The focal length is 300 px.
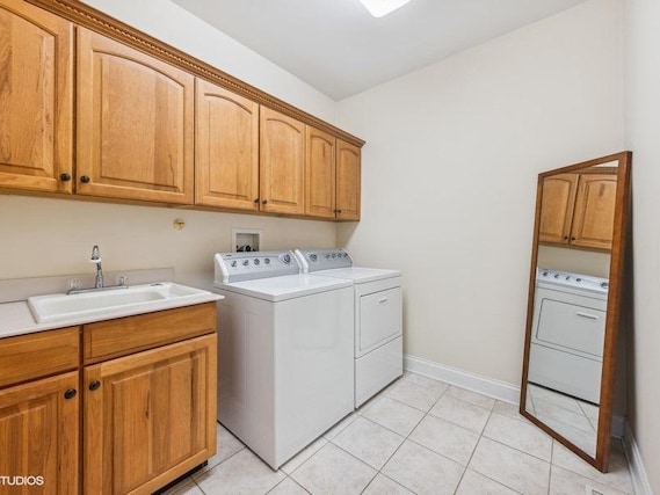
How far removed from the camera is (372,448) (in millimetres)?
1664

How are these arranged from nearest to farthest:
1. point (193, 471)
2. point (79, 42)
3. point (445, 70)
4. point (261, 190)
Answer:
1. point (79, 42)
2. point (193, 471)
3. point (261, 190)
4. point (445, 70)

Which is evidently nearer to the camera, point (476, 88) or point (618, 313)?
point (618, 313)

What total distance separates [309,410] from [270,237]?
134 cm

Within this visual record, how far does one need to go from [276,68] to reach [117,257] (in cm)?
194

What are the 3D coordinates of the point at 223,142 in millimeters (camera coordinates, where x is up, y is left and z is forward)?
(634, 646, 1747)

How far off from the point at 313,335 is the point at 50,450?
113 centimetres

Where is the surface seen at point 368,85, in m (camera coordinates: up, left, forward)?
(1.51, -0.35, 2.78)

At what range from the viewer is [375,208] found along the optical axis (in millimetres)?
2824

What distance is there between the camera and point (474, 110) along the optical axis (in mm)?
2282

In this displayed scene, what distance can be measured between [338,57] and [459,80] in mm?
966

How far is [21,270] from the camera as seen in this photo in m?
1.30

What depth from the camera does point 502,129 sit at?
2174 millimetres

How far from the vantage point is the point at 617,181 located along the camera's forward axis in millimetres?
1633

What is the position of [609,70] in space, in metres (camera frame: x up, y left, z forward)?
(1.04, -1.63, 1.82)

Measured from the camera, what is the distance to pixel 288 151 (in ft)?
7.09

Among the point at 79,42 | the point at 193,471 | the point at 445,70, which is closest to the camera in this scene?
the point at 79,42

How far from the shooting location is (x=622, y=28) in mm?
1790

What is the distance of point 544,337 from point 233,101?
8.05 ft

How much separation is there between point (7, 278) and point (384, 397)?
2.29 m

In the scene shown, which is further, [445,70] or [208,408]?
[445,70]

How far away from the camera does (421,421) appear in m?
1.92
